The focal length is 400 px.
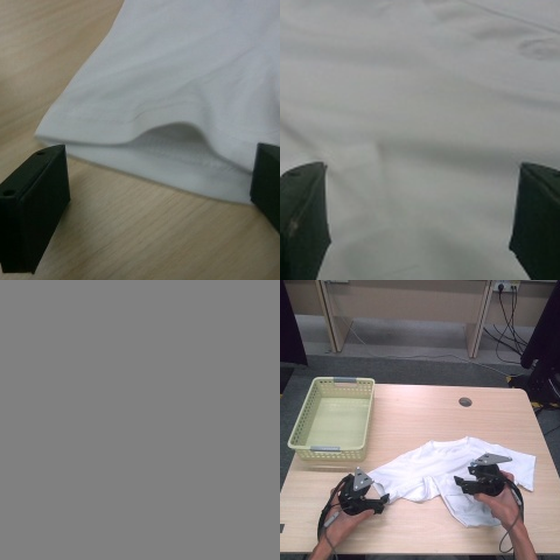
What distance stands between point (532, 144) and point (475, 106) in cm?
2.9

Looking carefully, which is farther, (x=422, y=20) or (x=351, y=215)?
(x=422, y=20)

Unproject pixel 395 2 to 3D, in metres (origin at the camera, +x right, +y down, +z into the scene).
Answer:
(-0.013, -0.071, 0.209)

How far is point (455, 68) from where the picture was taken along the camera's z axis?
186 mm

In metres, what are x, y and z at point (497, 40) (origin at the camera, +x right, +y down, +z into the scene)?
(0.036, -0.047, 0.194)

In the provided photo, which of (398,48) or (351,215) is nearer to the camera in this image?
(351,215)

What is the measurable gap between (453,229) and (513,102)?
6.3 cm

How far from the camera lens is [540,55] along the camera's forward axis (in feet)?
0.62

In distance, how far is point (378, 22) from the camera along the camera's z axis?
0.20 metres

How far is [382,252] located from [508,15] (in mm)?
131

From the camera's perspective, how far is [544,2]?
208 millimetres

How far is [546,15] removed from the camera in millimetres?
203

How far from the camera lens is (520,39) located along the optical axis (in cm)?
19.5

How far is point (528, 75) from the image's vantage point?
18.3 centimetres

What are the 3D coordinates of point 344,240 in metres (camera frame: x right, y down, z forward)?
(-0.029, 0.039, 0.147)

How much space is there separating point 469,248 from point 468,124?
5.3cm

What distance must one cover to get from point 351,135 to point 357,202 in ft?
0.10

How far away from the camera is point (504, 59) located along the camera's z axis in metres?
0.19

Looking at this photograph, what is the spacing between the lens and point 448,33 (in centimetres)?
19.7

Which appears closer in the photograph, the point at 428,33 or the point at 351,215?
the point at 351,215

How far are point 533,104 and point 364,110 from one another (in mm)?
73
